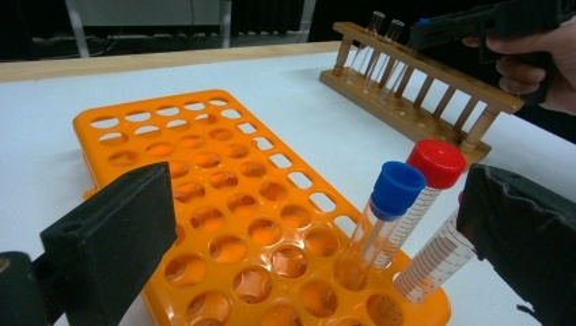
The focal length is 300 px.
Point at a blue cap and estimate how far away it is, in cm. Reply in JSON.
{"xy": [401, 182], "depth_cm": 10.9}
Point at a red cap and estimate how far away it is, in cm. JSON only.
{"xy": [436, 158], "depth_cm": 11.6}
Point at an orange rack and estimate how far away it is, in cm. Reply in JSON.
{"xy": [245, 272], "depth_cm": 14.3}
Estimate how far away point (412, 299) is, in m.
0.143
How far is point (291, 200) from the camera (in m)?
0.182
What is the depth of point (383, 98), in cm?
40.8
